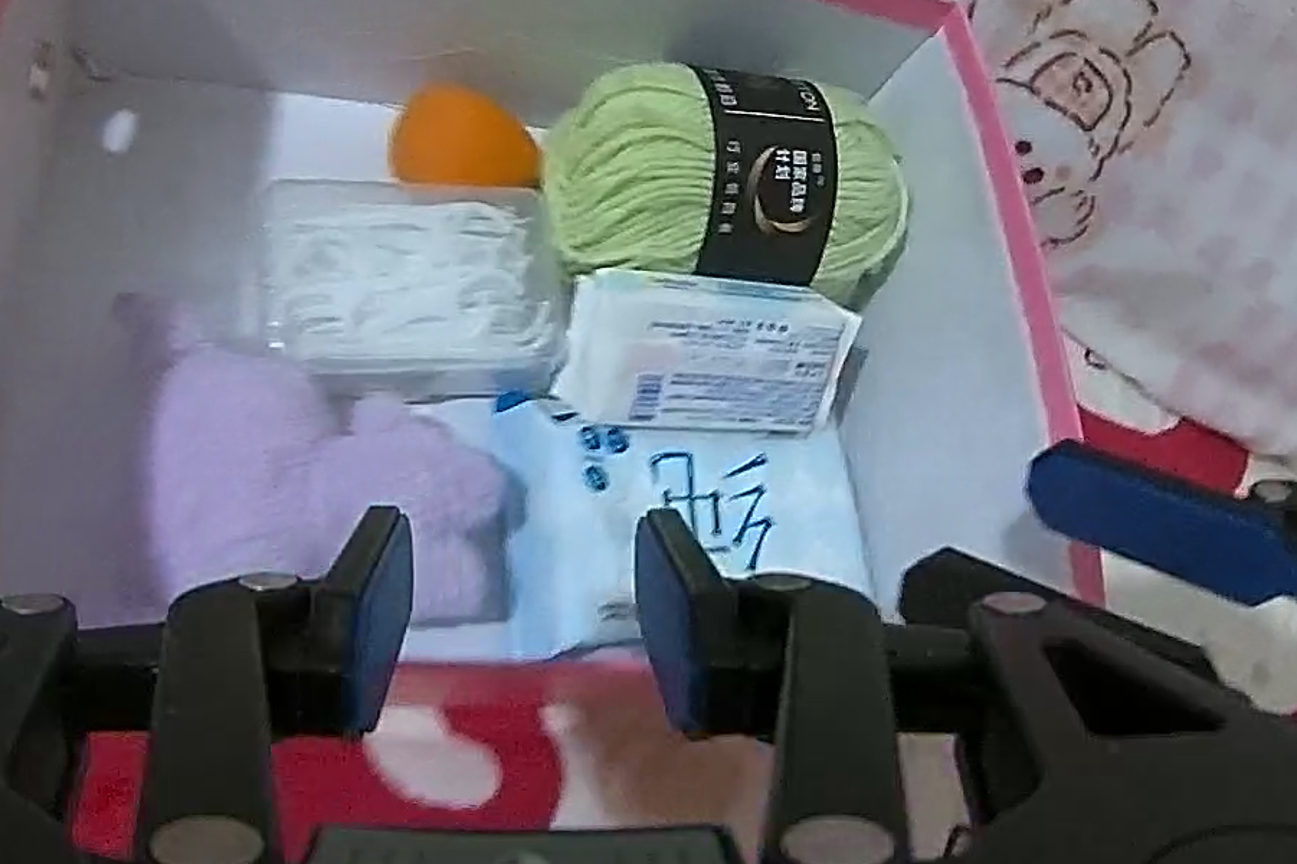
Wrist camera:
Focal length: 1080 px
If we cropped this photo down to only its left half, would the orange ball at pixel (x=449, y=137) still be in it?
yes
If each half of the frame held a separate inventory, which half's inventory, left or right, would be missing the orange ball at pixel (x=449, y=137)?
right
